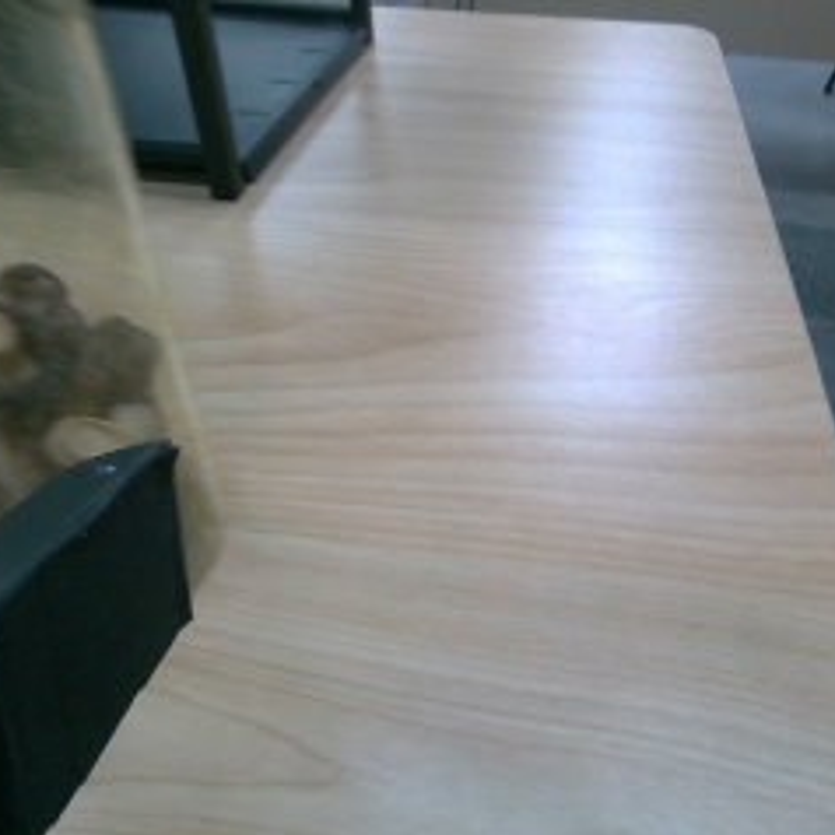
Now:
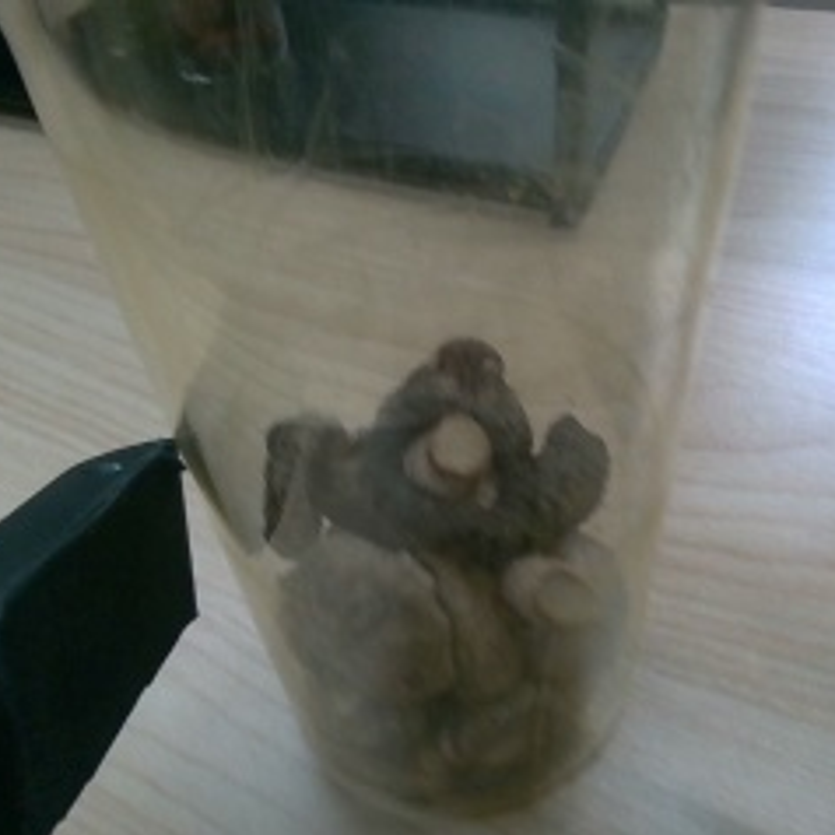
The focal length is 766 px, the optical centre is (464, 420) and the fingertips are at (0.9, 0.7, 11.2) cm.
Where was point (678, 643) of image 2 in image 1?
[267, 507]
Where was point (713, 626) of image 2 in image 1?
[300, 489]
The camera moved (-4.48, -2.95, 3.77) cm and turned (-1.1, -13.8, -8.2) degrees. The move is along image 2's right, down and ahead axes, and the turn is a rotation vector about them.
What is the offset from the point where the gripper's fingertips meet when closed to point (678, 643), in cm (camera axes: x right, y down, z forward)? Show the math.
In image 1: (267, 507)
Lens distortion: small
Corrected for the turn = (267, 507) rotated by (1.1, 13.8, 8.2) degrees = (446, 474)
Disparity in x = 446 - 678 = -232 px
Pixels from centre = 446 - 464 = -18 px
Depth = (focal length * move right - pixels from centre * move ahead) / disparity = (766 * (-4.48) - (-18) * 3.77) / (-232) = (-3431.68 - (-67.86)) / (-232) = -3363.82 / (-232) = 14.5 cm
Right of the camera = (x - centre x) * depth / focal length = (678 - 464) * 14.5 / 766 = 4.1 cm
Down from the camera = (y - centre y) * depth / focal length = (643 - 420) * 14.5 / 766 = 4.2 cm
Offset = (right, down, depth) - fingertips = (4.1, 4.2, 14.5) - (0.9, 0.7, 11.2) = (3.2, 3.5, 3.3) cm
Would closing now pinch that exact spot? no
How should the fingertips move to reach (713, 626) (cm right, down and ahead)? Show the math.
In image 1: (300, 489)
Lens distortion: small
Corrected for the turn = (300, 489) rotated by (1.1, 13.8, 8.2) degrees = (480, 462)
Disparity in x = 480 - 713 = -233 px
Pixels from centre = 480 - 464 = 16 px
Depth = (focal length * move right - pixels from centre * move ahead) / disparity = (766 * (-4.48) - 16 * 3.77) / (-233) = (-3431.68 - 60.32) / (-233) = -3492 / (-233) = 15.0 cm
Right of the camera = (x - centre x) * depth / focal length = (713 - 464) * 15.0 / 766 = 4.9 cm
Down from the camera = (y - centre y) * depth / focal length = (626 - 420) * 15.0 / 766 = 4.0 cm
Offset = (right, down, depth) - fingertips = (4.9, 4.0, 15.0) - (0.9, 0.7, 11.2) = (4.0, 3.3, 3.8) cm
Would closing now pinch that exact spot? no
